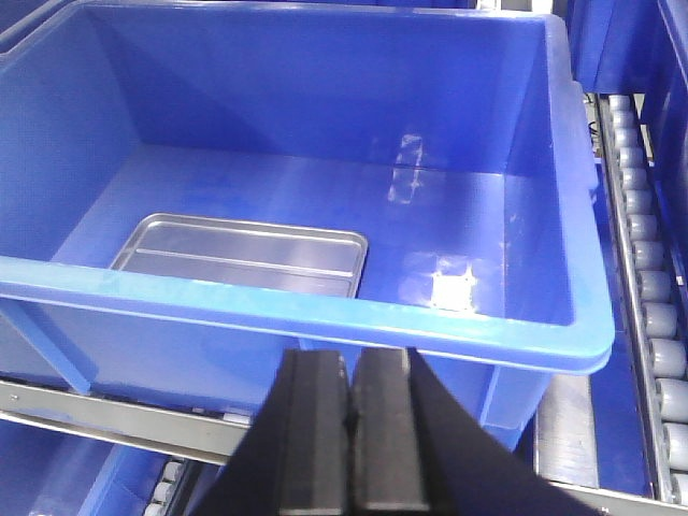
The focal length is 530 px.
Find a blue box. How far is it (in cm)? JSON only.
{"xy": [321, 317], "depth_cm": 25.3}
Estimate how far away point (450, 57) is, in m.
0.49
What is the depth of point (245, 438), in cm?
8.5
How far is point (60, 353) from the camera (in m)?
0.36
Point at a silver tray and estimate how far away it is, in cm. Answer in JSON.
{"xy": [242, 254], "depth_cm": 51.1}
